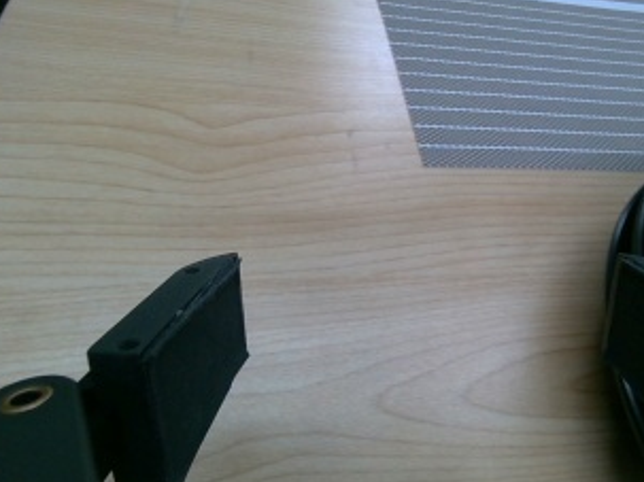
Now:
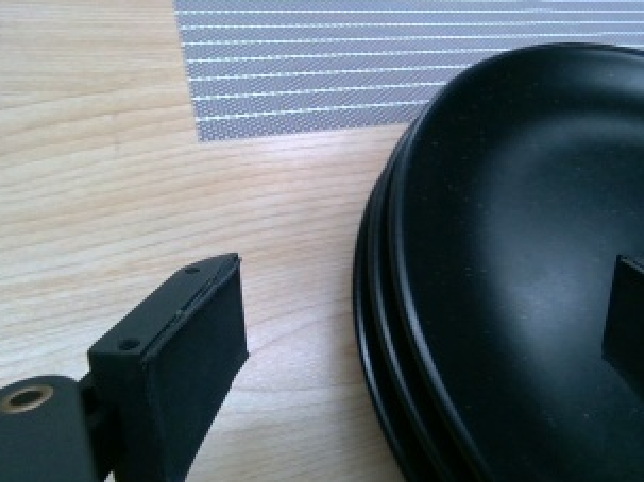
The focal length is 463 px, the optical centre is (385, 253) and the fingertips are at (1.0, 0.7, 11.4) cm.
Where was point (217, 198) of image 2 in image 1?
[445, 222]
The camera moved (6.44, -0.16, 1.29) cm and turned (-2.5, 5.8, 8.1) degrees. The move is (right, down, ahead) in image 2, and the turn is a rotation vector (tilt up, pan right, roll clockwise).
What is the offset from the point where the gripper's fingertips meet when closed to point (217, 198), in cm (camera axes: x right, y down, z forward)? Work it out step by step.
Same point in image 1: (445, 222)
Lens distortion: small
With the camera's turn undone = (445, 222) rotated by (2.5, -5.8, -8.1) degrees = (392, 197)
Disparity in x = 392 - 217 = 175 px
Pixels from centre = 392 - 385 = 7 px
Depth = (focal length * move right - pixels from centre * move ahead) / disparity = (463 * 6.44 - 7 * 1.29) / 175 = (2981.72 - 9.03) / 175 = 2972.69 / 175 = 17.0 cm
Right of the camera = (x - centre x) * depth / focal length = (217 - 385) * 17.0 / 463 = -6.2 cm
Down from the camera = (y - centre y) * depth / focal length = (198 - 253) * 17.0 / 463 = -2.0 cm
Offset = (right, down, depth) - fingertips = (-6.2, -2.0, 17.0) - (1.0, 0.7, 11.4) = (-7.2, -2.7, 5.6) cm
Would closing now pinch that exact spot? no
